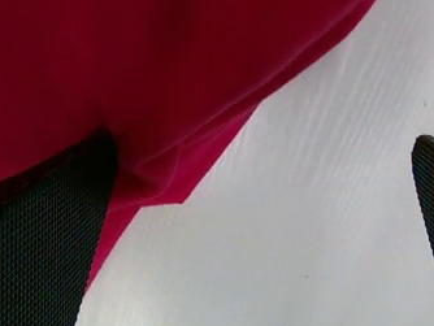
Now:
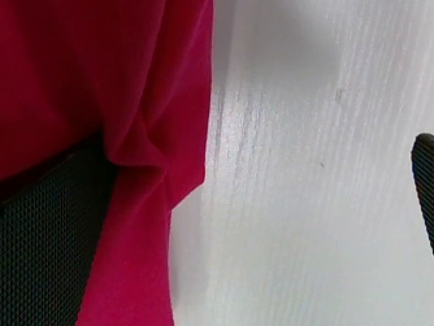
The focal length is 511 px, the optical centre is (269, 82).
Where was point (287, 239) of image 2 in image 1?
[374, 175]
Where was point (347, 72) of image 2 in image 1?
out of view
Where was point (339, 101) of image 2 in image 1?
out of view
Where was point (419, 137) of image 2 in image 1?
on the gripper
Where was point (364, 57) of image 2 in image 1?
out of view
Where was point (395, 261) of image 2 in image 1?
out of view
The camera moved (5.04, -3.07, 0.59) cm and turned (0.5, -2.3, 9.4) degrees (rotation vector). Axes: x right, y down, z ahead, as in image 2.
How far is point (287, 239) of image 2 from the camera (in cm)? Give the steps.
Same point in image 1: (374, 175)
Lens distortion: small
With the camera's turn undone = (374, 175) rotated by (-0.5, 2.3, -9.4) degrees = (410, 160)
Parallax in x = 410 - 287 = 123 px
Pixels from centre = 410 - 269 = 141 px
Depth = (focal length * move right - pixels from centre * move ahead) / parallax = (511 * 5.04 - 141 * 0.59) / 123 = (2575.44 - 83.19) / 123 = 2492.25 / 123 = 20.3 cm
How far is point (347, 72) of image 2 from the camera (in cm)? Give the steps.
Same point in image 1: out of view, so can't triangulate
Depth by eye: about 18.2 cm
